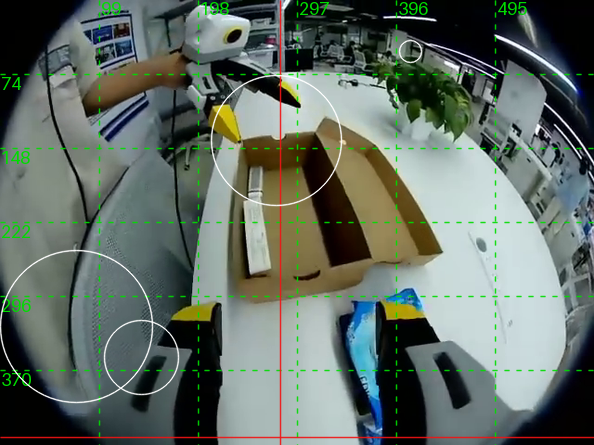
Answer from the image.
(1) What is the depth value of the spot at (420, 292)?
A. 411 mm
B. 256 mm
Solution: B
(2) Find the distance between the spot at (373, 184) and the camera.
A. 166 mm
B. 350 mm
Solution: B
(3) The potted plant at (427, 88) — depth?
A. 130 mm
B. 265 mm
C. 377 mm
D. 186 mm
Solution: C
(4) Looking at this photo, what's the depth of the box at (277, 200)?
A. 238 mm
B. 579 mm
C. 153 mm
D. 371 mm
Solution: D
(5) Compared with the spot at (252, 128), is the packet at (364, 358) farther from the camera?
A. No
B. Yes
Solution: A
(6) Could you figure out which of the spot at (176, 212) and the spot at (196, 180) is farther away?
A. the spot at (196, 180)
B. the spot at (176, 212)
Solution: A
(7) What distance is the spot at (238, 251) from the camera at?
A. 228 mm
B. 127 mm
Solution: A
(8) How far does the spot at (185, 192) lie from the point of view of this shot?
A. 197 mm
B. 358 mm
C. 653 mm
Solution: B
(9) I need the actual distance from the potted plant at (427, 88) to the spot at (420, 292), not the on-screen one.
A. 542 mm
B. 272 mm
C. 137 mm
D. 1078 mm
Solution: A
